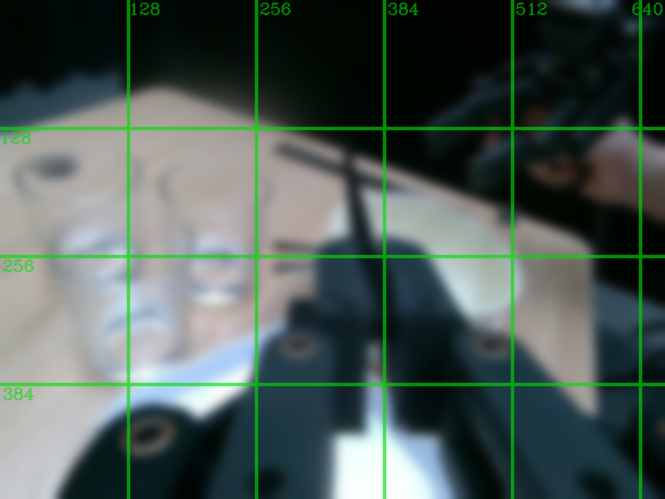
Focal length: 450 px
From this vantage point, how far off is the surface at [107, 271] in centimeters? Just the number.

28.8

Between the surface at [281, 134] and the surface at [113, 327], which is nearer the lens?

surface at [113, 327]

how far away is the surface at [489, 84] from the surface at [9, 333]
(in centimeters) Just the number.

37.6

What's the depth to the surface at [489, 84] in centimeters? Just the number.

34.4

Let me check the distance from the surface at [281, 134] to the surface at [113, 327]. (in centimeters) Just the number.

39.8

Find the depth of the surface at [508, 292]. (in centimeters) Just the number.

27.4

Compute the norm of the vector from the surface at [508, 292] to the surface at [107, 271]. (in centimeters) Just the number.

25.2

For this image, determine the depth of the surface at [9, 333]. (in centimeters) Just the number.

28.1

